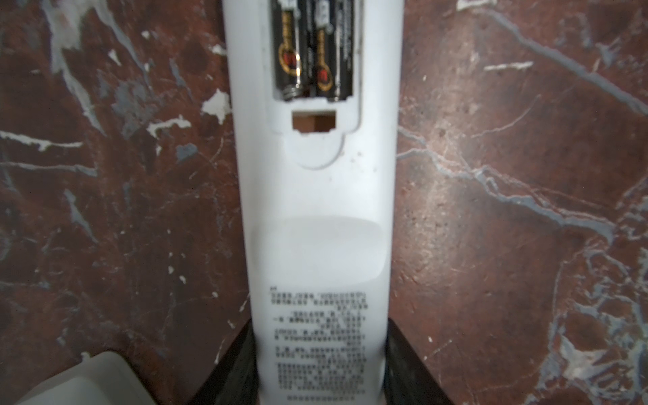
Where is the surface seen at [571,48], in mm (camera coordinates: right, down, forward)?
(80, -46, 73)

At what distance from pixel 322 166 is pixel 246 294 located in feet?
0.213

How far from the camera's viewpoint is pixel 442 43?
74 millimetres

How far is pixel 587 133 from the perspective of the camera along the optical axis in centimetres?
7.8

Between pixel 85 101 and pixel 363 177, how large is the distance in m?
0.103

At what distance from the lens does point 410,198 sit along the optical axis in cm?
8.5

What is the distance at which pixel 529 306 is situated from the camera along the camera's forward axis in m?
0.093

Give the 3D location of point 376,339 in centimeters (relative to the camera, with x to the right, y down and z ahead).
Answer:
(1.8, 4.3, 7.6)

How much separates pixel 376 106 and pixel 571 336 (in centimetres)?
12.2

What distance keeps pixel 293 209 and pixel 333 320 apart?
37mm

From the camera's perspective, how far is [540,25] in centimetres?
7.2

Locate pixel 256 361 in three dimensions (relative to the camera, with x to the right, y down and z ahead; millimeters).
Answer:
(-24, 54, 81)

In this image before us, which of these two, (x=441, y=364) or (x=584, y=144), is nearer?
(x=584, y=144)

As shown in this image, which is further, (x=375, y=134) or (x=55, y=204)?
(x=55, y=204)

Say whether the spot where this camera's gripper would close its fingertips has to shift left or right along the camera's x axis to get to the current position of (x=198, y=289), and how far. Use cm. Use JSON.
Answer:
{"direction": "left", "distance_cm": 5.2}

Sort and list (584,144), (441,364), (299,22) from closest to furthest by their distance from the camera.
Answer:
(299,22)
(584,144)
(441,364)

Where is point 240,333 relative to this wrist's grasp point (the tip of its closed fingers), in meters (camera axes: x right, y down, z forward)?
(-0.028, -0.008, -0.015)

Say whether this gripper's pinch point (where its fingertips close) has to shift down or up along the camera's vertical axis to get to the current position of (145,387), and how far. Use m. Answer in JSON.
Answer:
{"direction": "down", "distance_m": 0.033}

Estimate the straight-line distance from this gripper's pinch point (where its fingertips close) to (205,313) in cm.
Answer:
5.1

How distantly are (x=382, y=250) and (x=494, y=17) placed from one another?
7.8 centimetres

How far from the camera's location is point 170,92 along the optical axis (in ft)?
0.265

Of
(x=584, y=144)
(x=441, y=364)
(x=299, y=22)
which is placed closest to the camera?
(x=299, y=22)

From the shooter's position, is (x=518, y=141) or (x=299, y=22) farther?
(x=518, y=141)

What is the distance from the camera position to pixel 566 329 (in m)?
0.094

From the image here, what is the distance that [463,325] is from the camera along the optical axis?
0.314 ft

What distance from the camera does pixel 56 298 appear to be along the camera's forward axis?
0.331 feet

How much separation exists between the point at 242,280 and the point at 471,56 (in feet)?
0.373
